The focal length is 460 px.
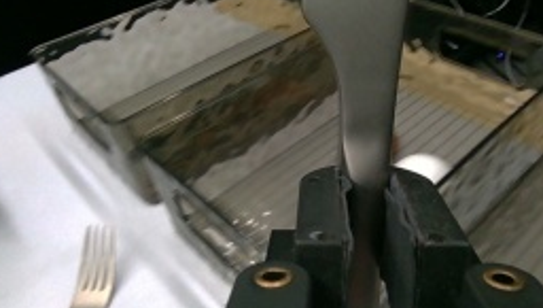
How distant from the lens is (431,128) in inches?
14.54

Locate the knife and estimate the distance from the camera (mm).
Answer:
(359, 20), 87 mm

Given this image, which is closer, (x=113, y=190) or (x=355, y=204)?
(x=355, y=204)

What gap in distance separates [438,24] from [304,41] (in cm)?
11.5

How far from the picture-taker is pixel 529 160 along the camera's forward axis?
12.44 inches

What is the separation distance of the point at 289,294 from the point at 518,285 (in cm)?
3.3

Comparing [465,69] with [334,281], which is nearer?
[334,281]

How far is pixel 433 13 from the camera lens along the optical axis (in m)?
0.374

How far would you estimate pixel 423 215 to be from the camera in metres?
0.077

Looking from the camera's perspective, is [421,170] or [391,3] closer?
[391,3]

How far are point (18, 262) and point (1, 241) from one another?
0.096ft

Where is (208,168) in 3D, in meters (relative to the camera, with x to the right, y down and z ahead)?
(-0.044, 0.011, 0.341)

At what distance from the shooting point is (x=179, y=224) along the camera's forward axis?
303mm

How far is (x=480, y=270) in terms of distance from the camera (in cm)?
6.6

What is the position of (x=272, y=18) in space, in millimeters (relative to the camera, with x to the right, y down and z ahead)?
(3, -155, 535)

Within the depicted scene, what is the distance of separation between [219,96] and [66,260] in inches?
5.96

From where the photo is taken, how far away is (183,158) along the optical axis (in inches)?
13.02

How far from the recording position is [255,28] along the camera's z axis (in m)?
0.526
